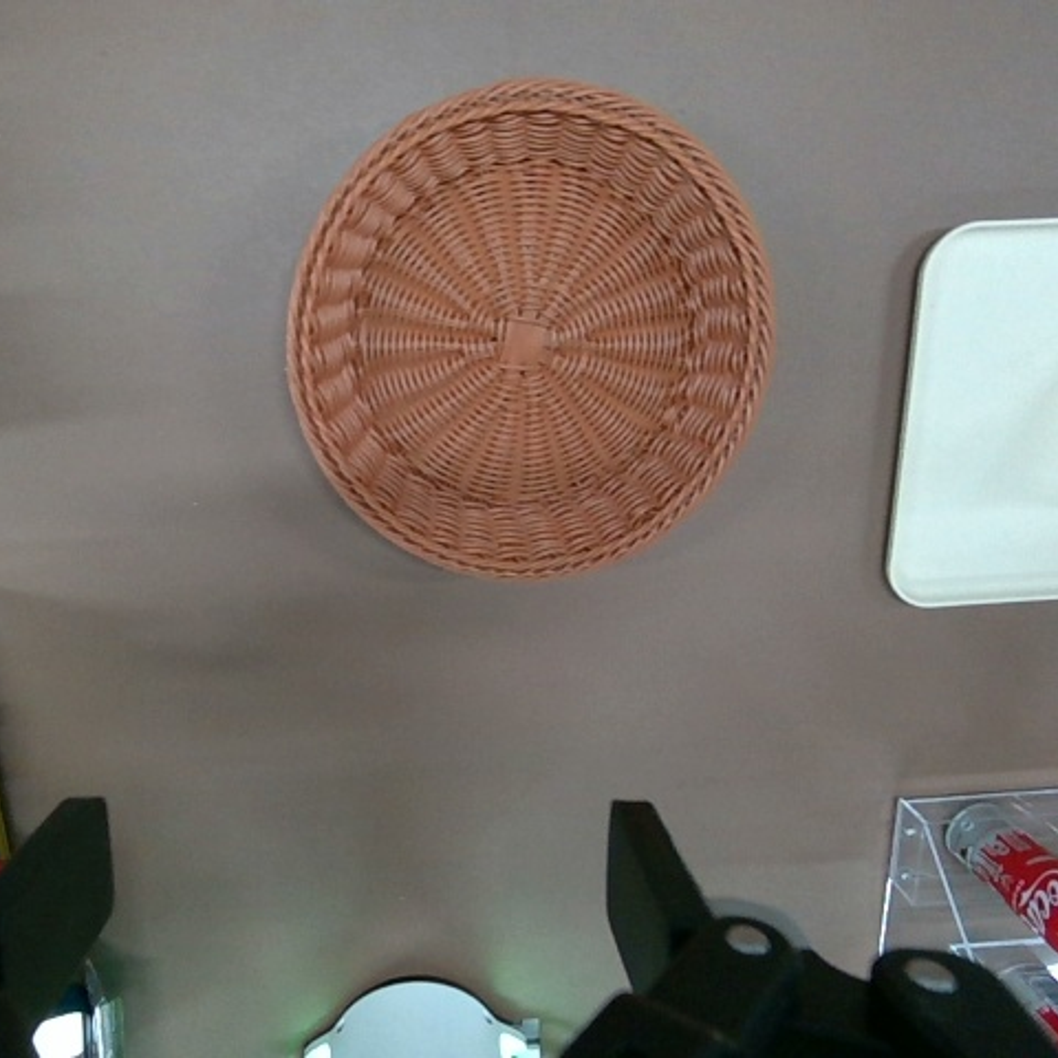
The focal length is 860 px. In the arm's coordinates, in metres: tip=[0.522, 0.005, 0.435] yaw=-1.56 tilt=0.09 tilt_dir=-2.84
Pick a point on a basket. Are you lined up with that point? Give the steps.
Basket: pixel (530, 327)
Going straight down, the gripper lands at: (390, 462)
Gap right in the image ≈ 0.093 m
Gap up in the image ≈ 0.086 m
Image right, in the arm's axes = (cos(yaw), sin(yaw)) = (cos(-1.56), sin(-1.56)) = (0.011, -1.000)
Image up, in the arm's axes = (-sin(yaw), cos(yaw)) = (1.000, 0.011)
Move = gap right × image right + gap up × image up = 0.093 × (0.011, -1.000) + 0.086 × (1.000, 0.011) = (0.087, -0.092) m
Target = tip + move = (0.522, 0.005) + (0.087, -0.092) = (0.609, -0.087) m
Distance to move = √(0.087² + (-0.092)²) = 0.127 m
Lined up (within 0.02 m)? 0.127 ≥ 0.02, so no
